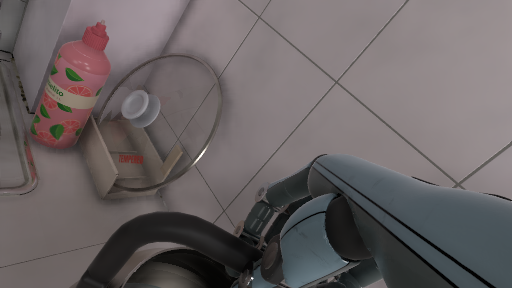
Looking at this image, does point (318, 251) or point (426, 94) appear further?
point (426, 94)

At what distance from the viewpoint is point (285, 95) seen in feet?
1.443

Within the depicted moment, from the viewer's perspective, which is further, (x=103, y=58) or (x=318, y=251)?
(x=103, y=58)

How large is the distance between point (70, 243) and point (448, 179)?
53.8cm

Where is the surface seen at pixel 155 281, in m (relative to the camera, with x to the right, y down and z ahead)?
(-0.129, 0.177, 0.344)

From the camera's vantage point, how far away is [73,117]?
0.505 meters

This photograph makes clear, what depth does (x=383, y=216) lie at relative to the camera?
0.256 ft

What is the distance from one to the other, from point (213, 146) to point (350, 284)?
0.402 meters

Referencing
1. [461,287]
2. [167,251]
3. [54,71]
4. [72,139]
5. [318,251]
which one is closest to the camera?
[461,287]

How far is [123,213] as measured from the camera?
20.46 inches

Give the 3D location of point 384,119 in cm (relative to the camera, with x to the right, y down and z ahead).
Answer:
(16.9, -3.2, 35.2)

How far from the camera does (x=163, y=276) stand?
1.115ft

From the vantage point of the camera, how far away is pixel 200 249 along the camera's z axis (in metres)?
0.164

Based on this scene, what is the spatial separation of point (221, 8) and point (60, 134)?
1.306ft

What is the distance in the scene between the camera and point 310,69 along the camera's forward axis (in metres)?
0.417

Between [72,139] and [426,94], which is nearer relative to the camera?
[426,94]

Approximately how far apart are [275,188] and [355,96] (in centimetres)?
24.9

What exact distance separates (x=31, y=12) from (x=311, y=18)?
2.023 ft

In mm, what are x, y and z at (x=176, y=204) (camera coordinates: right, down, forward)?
(-172, 131, 580)

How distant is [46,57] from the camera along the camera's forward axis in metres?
0.523

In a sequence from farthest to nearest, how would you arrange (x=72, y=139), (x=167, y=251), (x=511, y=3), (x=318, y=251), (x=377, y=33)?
(x=72, y=139)
(x=377, y=33)
(x=511, y=3)
(x=167, y=251)
(x=318, y=251)

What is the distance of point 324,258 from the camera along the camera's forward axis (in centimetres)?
10.4

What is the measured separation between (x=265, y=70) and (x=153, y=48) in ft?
1.024
